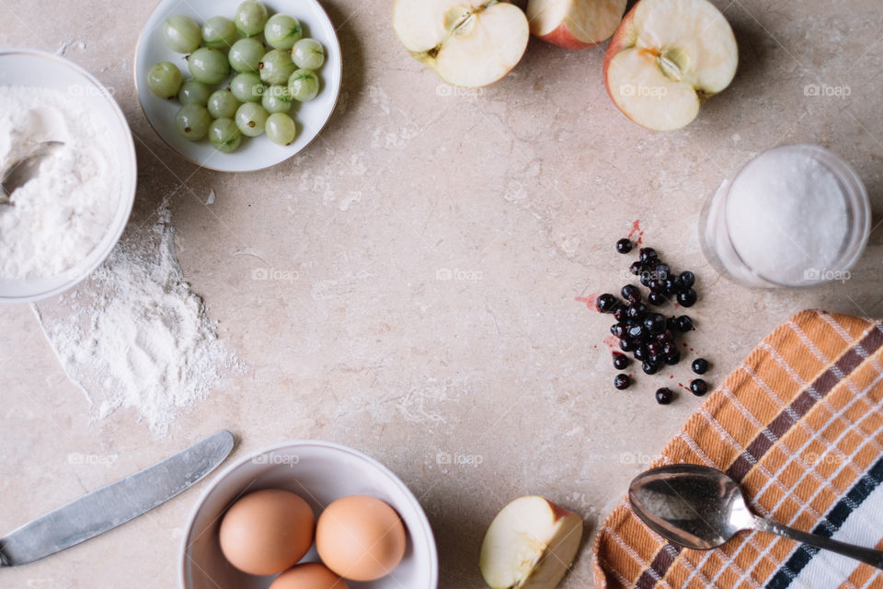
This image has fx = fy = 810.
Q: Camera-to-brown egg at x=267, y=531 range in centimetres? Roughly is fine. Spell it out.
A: thirty-eight centimetres
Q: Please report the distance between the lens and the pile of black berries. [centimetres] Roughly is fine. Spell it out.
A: forty-three centimetres
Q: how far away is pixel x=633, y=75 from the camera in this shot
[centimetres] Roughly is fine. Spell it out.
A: forty-two centimetres
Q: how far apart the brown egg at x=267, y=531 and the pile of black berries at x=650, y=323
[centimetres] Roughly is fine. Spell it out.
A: twenty-two centimetres
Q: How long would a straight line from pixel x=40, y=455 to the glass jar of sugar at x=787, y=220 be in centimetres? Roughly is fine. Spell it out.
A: forty-two centimetres
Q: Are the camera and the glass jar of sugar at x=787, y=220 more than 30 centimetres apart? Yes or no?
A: yes
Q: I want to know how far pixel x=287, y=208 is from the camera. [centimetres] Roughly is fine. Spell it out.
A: forty-five centimetres
